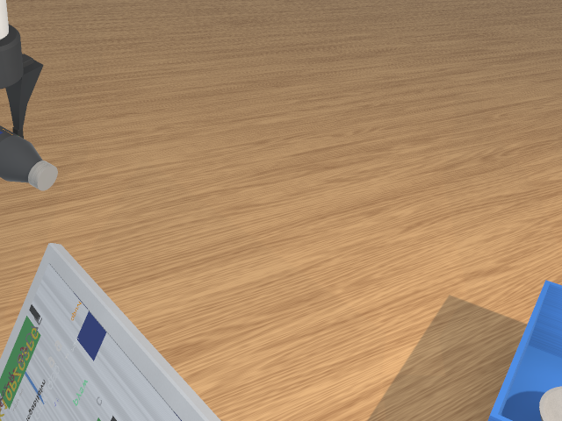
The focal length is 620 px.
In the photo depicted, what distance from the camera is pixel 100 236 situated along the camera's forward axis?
71.3cm

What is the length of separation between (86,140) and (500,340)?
2.191ft

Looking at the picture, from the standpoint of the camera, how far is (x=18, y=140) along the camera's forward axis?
2.157 feet

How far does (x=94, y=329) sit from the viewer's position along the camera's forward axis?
0.30 meters

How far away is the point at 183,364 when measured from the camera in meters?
0.54

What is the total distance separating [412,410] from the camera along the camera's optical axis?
51.5 cm

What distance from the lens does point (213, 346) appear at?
563mm

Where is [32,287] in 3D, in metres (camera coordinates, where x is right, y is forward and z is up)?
(-0.141, 0.348, -0.044)

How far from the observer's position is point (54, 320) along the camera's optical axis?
0.33m

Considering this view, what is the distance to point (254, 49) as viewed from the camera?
1554 mm

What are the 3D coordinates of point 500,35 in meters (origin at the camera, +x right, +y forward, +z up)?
(0.692, 1.964, 0.554)

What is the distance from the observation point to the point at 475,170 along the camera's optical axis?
97.8 centimetres

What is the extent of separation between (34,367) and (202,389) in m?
0.21

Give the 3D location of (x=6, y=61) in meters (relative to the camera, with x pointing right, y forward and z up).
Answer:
(-0.260, 0.579, 0.141)
